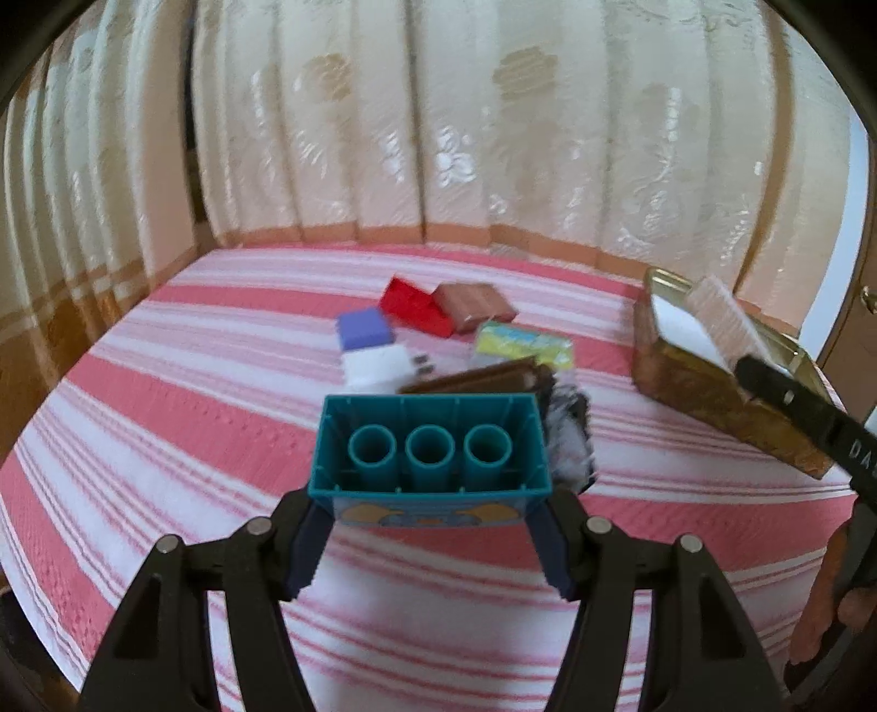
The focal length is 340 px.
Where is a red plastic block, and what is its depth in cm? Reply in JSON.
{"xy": [414, 307], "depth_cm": 26.4}
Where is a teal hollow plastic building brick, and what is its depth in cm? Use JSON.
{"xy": [431, 452], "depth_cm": 10.0}
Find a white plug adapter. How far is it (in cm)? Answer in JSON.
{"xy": [379, 366], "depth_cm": 22.1}
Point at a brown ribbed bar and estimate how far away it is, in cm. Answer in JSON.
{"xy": [484, 377], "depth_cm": 20.5}
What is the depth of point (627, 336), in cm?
30.4
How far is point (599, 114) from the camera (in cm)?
27.1
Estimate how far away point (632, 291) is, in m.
0.389
